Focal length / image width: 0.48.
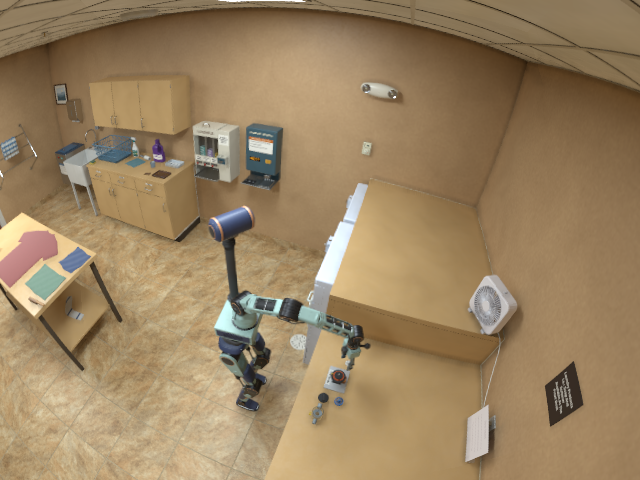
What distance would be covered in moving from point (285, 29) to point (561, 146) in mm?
2373

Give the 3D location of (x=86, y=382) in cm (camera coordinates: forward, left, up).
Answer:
(198.5, 209.2, -127.7)

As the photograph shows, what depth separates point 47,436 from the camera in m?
1.467

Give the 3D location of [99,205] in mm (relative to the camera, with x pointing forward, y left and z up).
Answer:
(3601, 3159, 494)

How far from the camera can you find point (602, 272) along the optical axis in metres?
0.861

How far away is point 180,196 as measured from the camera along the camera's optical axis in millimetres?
3364

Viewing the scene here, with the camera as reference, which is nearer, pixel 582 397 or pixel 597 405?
pixel 597 405

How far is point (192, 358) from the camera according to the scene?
2.441 m

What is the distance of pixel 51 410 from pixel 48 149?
4329 millimetres

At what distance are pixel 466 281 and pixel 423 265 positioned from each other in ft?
1.076

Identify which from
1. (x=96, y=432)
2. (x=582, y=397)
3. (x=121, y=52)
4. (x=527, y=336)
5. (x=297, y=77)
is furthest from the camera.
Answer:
(x=121, y=52)

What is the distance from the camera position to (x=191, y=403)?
211.1 cm

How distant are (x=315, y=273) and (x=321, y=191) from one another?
94.1 cm

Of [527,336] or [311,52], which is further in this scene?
[311,52]

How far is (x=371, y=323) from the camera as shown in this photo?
69.88 inches

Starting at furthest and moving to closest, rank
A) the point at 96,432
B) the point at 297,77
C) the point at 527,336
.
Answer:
1. the point at 297,77
2. the point at 96,432
3. the point at 527,336

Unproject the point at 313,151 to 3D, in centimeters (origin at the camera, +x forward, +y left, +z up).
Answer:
(295.6, 6.4, 87.5)

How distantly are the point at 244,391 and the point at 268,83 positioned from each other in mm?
2649

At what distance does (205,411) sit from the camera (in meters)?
2.083

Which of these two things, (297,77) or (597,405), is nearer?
(597,405)

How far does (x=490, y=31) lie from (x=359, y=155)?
70.40 inches

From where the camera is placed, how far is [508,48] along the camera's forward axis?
5.040 ft

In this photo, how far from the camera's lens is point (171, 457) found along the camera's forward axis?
67.59 inches
